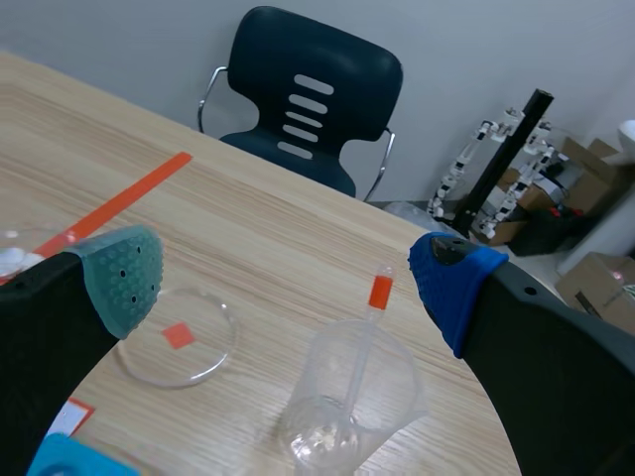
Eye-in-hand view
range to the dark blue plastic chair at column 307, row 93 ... 1052 millimeters
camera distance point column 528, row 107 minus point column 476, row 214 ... -291 millimeters
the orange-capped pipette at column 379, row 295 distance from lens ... 253 millimeters
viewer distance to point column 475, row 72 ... 1495 millimeters
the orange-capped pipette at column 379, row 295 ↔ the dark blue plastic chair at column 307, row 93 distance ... 908 millimeters
